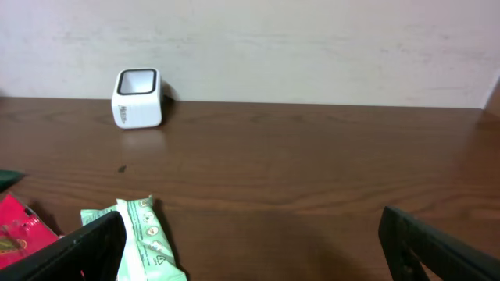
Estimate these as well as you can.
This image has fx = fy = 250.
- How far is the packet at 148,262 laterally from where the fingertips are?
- 9.2 cm to the left
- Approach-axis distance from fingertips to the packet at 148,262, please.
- 9.2 cm
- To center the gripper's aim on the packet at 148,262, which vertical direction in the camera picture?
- down
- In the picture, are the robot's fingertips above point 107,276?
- yes
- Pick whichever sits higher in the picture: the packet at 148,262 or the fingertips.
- the fingertips
